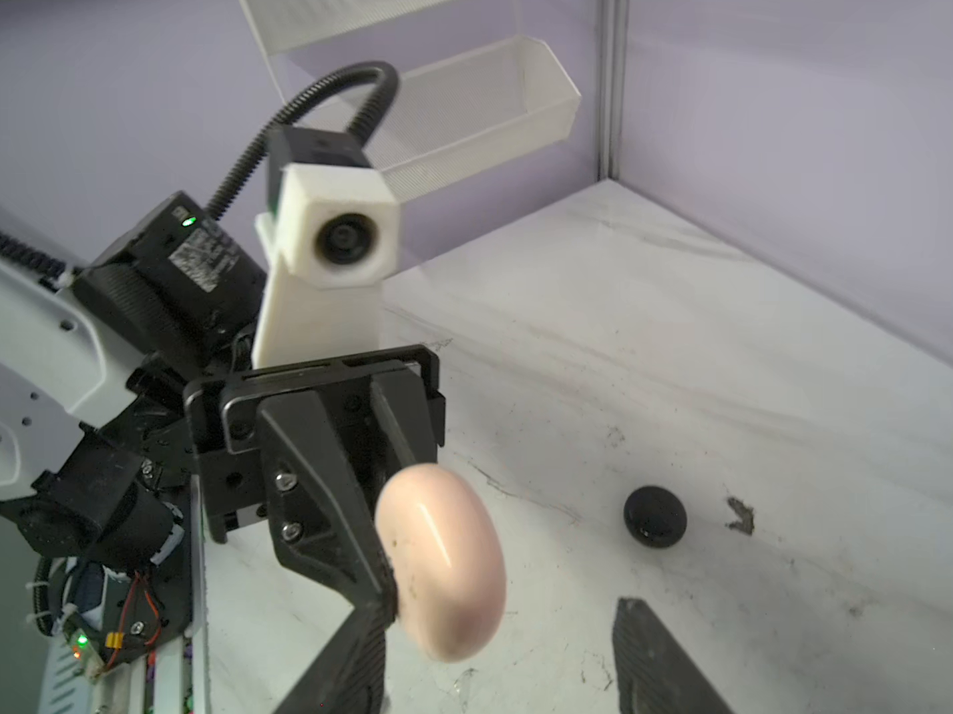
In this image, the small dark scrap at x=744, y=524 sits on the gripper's right.
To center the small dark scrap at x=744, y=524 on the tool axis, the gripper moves 204 mm right and 182 mm down.
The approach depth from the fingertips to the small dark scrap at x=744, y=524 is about 218 mm.
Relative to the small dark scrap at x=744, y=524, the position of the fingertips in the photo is lower.
